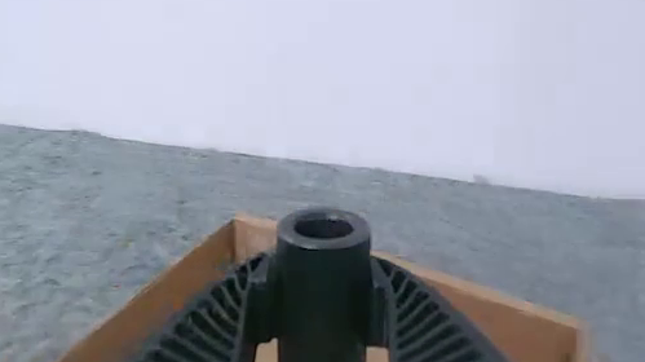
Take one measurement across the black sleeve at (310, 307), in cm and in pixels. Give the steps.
Actual size ≈ 2.1 cm
Opposite edges: (266, 307), (371, 307)
Apparent size = 371 - 266 = 105 px
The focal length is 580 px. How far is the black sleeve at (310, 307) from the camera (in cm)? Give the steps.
Distance from the camera = focal length × actual size / apparent size = 580 × 2.1 / 105 = 11.6 cm
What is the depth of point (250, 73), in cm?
43.1
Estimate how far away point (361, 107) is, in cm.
42.3
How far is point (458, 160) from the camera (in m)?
0.424
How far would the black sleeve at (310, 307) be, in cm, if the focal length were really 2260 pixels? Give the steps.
Distance from the camera = focal length × actual size / apparent size = 2260 × 2.1 / 105 = 45.2 cm
